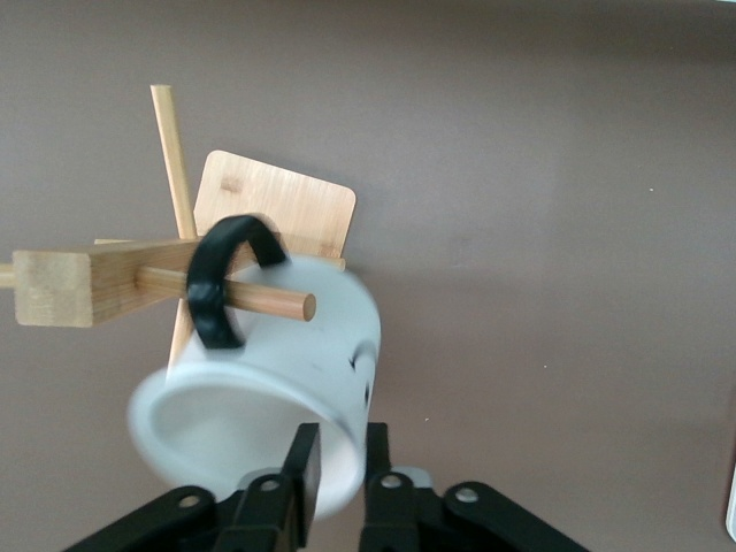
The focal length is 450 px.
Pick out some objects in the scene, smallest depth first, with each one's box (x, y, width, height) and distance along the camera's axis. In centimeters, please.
wooden mug rack: [0, 85, 355, 281], 14.8 cm
white object: [129, 258, 252, 260], 17.8 cm

